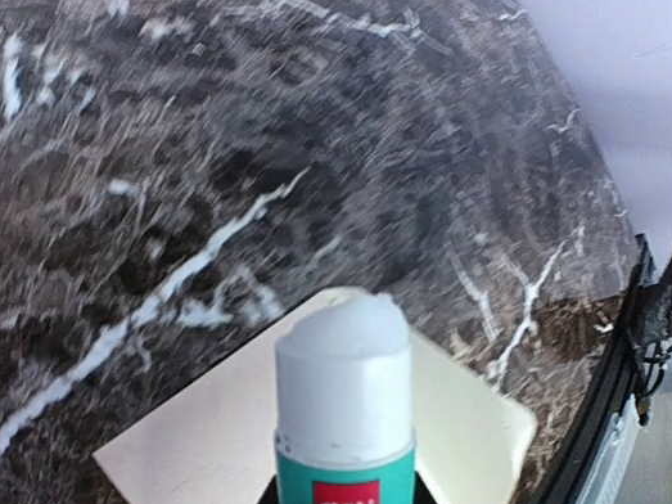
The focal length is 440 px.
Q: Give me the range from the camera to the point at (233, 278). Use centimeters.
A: Measured from the camera, the point at (233, 278) is 17 centimeters away.
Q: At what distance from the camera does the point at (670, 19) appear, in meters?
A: Measured from the camera, the point at (670, 19) is 0.48 meters away.
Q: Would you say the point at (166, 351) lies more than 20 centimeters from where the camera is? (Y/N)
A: N
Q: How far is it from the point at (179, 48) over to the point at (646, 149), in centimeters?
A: The Euclidean distance from the point at (179, 48) to the point at (646, 149) measures 70 centimeters.
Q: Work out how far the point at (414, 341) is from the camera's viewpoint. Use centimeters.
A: The z-distance from the camera to the point at (414, 341) is 21 centimeters.
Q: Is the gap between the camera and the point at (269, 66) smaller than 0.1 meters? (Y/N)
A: N
